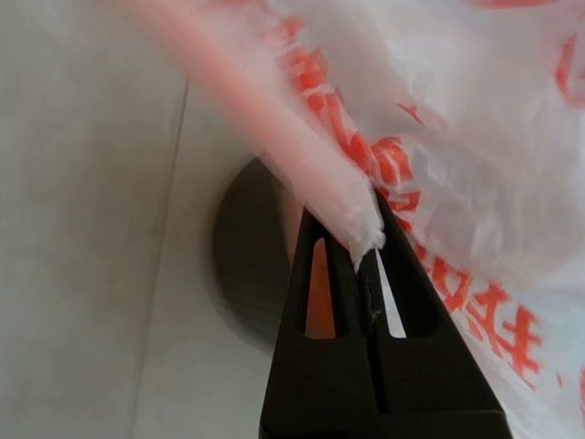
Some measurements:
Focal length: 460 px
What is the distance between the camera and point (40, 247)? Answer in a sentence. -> That's 34.7 centimetres.
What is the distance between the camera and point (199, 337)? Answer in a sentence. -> That's 39.0 centimetres.
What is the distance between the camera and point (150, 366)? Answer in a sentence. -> That's 37.1 centimetres.
